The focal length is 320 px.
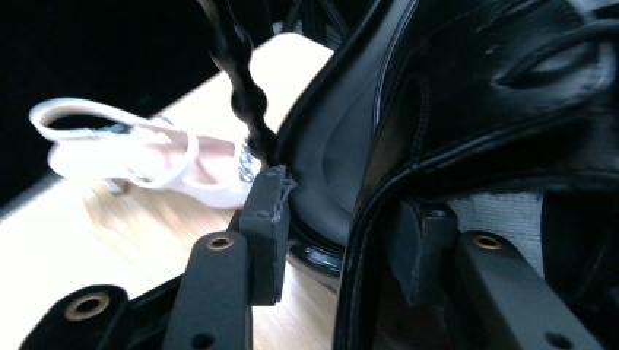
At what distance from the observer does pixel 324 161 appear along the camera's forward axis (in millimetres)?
193

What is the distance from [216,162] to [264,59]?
19.2cm

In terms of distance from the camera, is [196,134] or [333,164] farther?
[196,134]

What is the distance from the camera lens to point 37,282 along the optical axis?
288 millimetres

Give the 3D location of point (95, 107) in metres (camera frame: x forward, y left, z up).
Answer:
(0.272, 0.184, 0.059)

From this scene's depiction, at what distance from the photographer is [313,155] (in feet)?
0.634

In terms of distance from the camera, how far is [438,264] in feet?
0.248

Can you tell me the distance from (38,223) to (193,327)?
0.379 meters

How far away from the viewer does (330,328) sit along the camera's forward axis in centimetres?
24.3

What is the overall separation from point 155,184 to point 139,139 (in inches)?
2.39

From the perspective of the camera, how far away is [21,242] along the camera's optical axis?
31.4 cm

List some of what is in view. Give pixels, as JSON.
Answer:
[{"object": "carried shoe", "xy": [498, 102]}]

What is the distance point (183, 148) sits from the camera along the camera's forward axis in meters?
0.311

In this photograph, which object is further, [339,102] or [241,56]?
[339,102]

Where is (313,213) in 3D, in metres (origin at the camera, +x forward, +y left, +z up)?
(0.182, -0.003, -0.022)

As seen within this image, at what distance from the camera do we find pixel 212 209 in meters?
0.314

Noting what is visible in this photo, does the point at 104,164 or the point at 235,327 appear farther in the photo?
the point at 104,164

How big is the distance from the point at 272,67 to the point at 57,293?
343 millimetres
